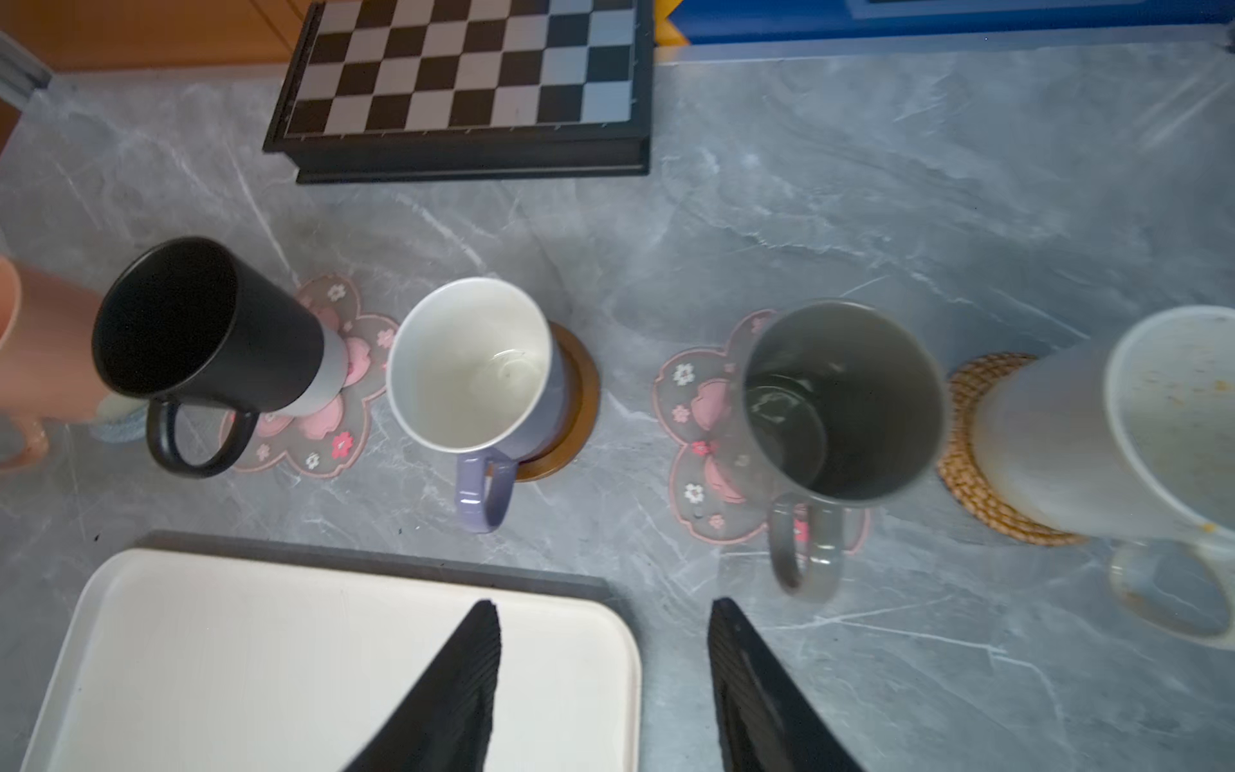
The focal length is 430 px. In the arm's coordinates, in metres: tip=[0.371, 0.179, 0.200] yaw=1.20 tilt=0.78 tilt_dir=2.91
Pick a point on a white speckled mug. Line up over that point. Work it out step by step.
White speckled mug: at (1102, 435)
Where the gripper would land: (638, 554)
Error right in the picture ≈ 0.195 m
Error up in the picture ≈ 0.049 m
Picture right, in the arm's axes = (cos(yaw), sin(yaw)) = (cos(1.20), sin(1.20)) = (0.362, 0.932)
Picture up, in the arm's axes = (-sin(yaw), cos(yaw)) = (-0.932, 0.362)
Move = error right × picture right + error up × picture up = 0.195 × (0.362, 0.932) + 0.049 × (-0.932, 0.362) = (0.025, 0.199) m
Goal = tip + move = (0.371, 0.179) + (0.025, 0.199) = (0.396, 0.378) m
Length of the move = √(0.025² + 0.199²) = 0.201 m
Lined up to begin with (within 0.02 m)? 0.201 ≥ 0.02, so no
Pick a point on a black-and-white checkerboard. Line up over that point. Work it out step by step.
Black-and-white checkerboard: at (466, 74)
Where the gripper would land: (638, 554)
Error right in the picture ≈ -0.128 m
Error up in the picture ≈ 0.344 m
Picture right, in the arm's axes = (cos(yaw), sin(yaw)) = (cos(1.20), sin(1.20)) = (0.362, 0.932)
Picture up, in the arm's axes = (-sin(yaw), cos(yaw)) = (-0.932, 0.362)
Move = error right × picture right + error up × picture up = -0.128 × (0.362, 0.932) + 0.344 × (-0.932, 0.362) = (-0.367, 0.005) m
Goal = tip + move = (0.371, 0.179) + (-0.367, 0.005) = (0.004, 0.184) m
Length of the move = √((-0.367)² + 0.005²) = 0.367 m
Lined up to begin with (within 0.02 m)? 0.367 ≥ 0.02, so no
